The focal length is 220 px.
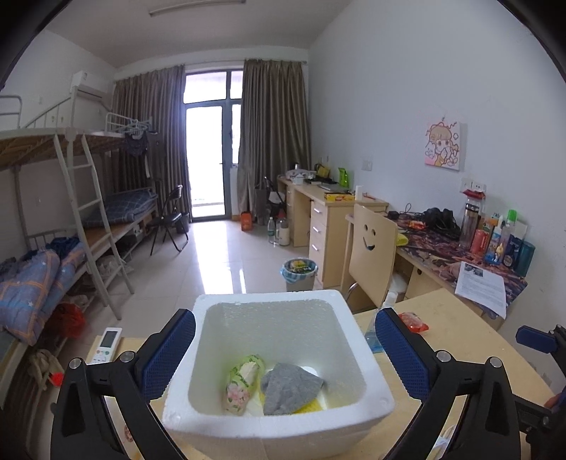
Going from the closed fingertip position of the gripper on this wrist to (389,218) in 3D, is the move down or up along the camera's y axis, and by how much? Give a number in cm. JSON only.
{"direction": "up", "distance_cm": 19.5}

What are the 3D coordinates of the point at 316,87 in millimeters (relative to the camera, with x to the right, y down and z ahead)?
(469, -2385, 2616)

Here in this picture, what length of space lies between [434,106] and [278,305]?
60.00 inches

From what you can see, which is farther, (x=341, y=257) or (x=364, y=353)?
(x=341, y=257)

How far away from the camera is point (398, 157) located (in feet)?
4.650

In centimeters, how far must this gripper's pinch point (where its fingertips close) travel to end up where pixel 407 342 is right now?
7.6

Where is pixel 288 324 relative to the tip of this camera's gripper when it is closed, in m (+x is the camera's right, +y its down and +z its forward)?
(0.005, 0.063, 0.130)

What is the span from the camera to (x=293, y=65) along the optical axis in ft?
8.727

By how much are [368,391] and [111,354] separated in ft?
1.396

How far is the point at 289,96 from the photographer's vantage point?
2.868m

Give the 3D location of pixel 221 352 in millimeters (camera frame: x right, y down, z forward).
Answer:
(-79, 132, 242)

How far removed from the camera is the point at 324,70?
2.259 m

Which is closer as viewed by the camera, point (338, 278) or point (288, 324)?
point (288, 324)

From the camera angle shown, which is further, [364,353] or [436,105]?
[436,105]

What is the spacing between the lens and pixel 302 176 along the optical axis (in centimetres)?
253.4

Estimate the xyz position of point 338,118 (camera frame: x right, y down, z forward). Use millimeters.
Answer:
(643, -1528, 2225)

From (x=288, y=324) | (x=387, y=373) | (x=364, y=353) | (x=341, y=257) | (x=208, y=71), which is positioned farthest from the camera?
(x=208, y=71)

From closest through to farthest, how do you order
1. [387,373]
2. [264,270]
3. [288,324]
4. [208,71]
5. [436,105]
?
[288,324] → [387,373] → [436,105] → [264,270] → [208,71]

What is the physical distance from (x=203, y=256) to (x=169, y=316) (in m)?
1.037

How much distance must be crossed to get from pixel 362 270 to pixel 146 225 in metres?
2.843

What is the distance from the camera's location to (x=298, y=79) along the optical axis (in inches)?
109.09

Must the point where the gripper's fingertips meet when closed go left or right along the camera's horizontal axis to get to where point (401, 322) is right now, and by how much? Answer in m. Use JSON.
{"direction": "right", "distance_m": 0.055}

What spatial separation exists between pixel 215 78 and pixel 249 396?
12.992 ft

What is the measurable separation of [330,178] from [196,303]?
267.2 cm

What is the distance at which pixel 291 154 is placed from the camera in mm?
3266

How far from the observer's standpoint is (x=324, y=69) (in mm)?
2253

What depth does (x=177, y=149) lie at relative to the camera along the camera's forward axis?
112.50 inches
